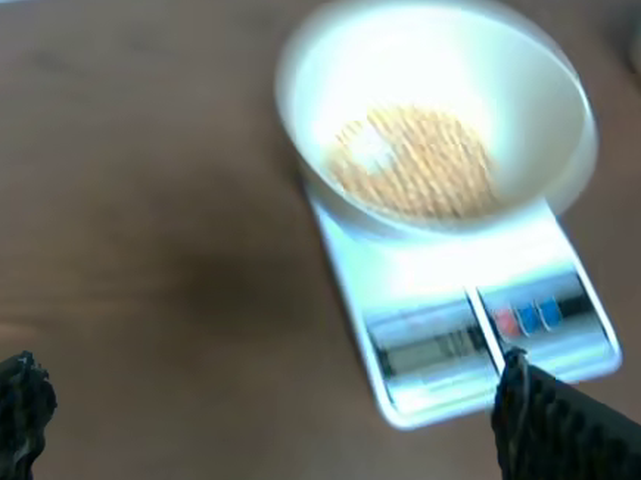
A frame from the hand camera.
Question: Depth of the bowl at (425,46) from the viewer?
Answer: 321 millimeters

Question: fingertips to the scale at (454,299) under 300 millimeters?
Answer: Yes

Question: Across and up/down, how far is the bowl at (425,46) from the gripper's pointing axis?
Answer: 101 millimeters right and 37 millimeters up

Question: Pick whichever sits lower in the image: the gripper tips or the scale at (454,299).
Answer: The gripper tips

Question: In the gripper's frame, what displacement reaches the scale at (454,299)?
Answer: 111 millimeters right, 101 millimeters down and 173 millimeters forward

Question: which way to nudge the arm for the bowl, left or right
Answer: Right

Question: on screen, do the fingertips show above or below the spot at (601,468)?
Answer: Above

